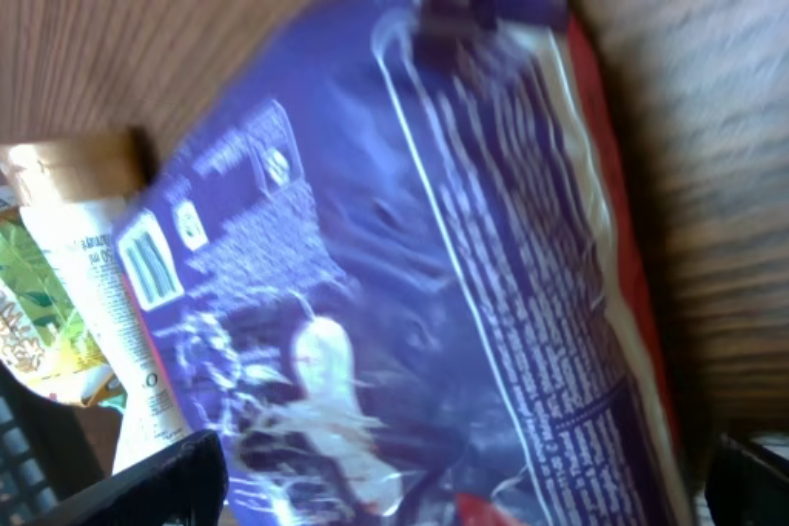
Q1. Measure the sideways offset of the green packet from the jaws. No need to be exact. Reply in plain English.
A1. That's 254 millimetres left.

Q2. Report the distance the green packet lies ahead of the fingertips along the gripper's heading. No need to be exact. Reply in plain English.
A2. Estimated 177 millimetres.

